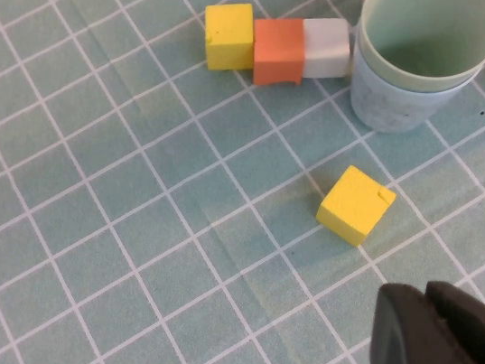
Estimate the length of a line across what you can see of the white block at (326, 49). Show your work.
Physical span ~ 4.2 cm
Edge pixels: (326, 18), (326, 77)
Apparent span = 77 - 18 = 59 px
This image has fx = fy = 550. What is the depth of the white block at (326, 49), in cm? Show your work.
Distance = focal length * physical span / apparent span = 550 * 4.2 / 59 = 39.2 cm
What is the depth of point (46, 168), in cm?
42.4
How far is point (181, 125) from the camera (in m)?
0.42
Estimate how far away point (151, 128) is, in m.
0.43
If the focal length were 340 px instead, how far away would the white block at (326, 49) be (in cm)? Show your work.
Distance = focal length * physical span / apparent span = 340 * 4.2 / 59 = 24.2 cm
